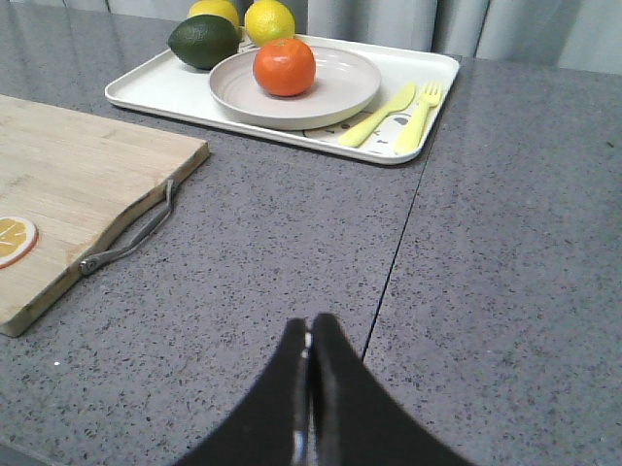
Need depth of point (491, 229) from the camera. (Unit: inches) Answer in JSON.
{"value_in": 15.4}
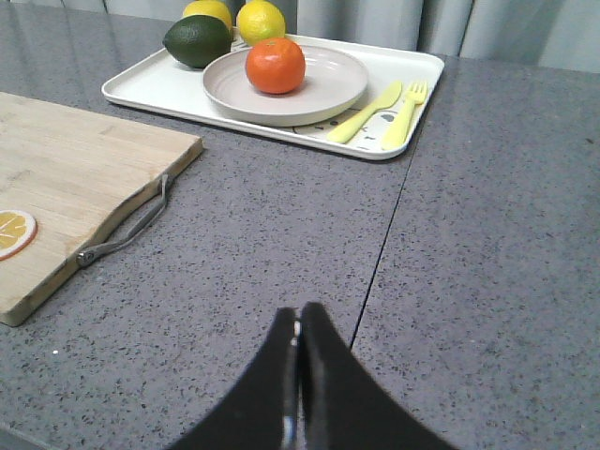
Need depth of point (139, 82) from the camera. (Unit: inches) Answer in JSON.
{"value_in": 23.6}
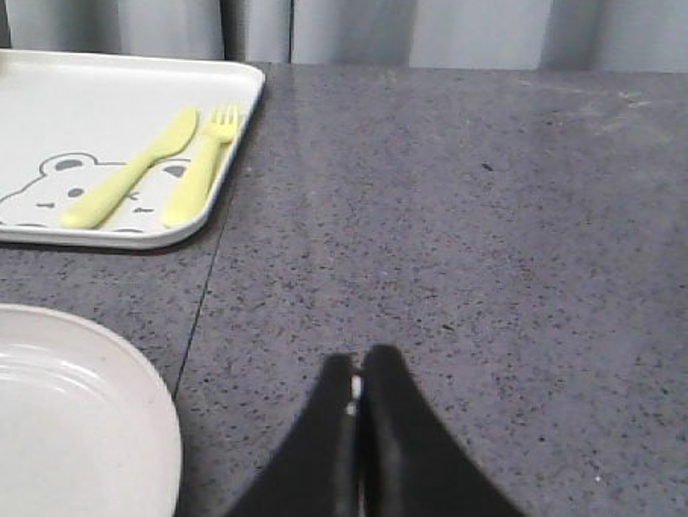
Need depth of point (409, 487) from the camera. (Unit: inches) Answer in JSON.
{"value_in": 3.1}
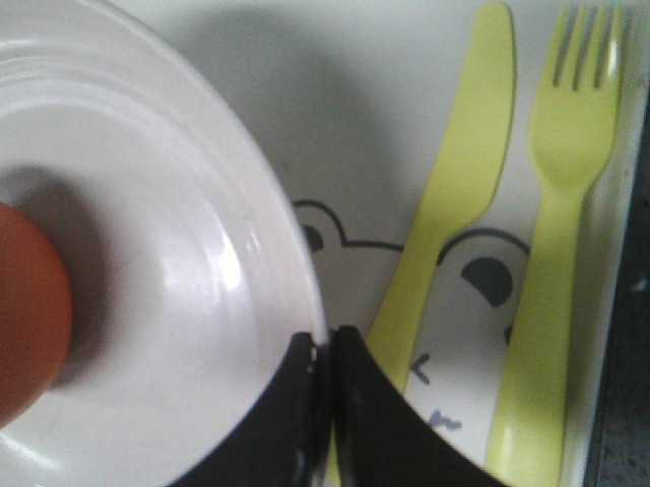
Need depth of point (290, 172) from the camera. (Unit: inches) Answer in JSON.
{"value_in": 7.9}
